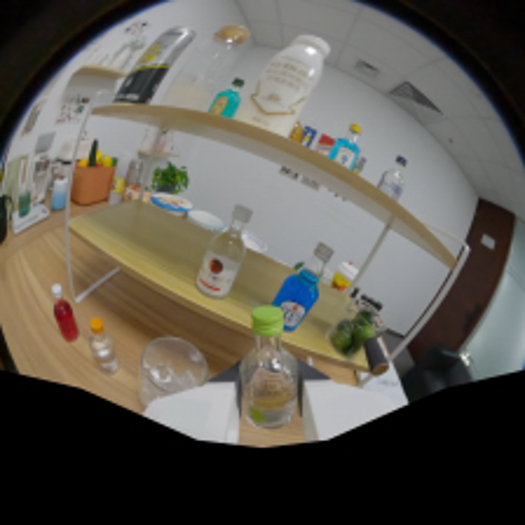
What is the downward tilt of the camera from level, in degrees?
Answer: 23°
